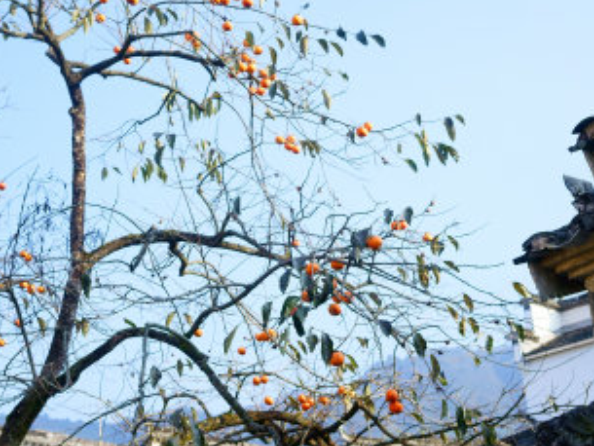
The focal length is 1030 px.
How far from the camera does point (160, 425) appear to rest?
5.58 meters

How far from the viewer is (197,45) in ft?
21.7

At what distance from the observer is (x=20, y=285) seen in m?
5.97

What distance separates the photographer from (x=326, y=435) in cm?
592

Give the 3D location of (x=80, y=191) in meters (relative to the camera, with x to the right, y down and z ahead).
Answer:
(-1.36, -0.20, 6.47)

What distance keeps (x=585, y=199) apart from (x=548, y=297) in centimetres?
53

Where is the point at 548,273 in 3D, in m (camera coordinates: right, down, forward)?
(1.29, 0.26, 5.29)

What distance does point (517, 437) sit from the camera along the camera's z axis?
466 inches

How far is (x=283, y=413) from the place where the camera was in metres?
5.92

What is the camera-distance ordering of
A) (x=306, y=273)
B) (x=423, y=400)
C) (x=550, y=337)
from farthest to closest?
(x=550, y=337), (x=423, y=400), (x=306, y=273)

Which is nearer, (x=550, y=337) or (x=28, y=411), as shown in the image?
(x=28, y=411)

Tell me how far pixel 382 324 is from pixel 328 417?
1246 millimetres

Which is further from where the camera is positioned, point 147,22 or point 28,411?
point 147,22

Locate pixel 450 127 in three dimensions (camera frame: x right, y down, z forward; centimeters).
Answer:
(88, -55, 591)

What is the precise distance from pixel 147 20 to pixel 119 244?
1475 mm

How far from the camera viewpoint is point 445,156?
593 centimetres

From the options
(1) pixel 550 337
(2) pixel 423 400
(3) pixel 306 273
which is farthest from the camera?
(1) pixel 550 337

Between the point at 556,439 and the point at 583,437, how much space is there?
0.69ft

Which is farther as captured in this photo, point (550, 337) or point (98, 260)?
point (550, 337)

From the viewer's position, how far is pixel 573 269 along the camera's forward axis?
522 cm

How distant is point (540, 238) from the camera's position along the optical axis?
202 inches

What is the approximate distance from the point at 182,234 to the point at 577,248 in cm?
228

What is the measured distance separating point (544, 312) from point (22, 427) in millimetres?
14599
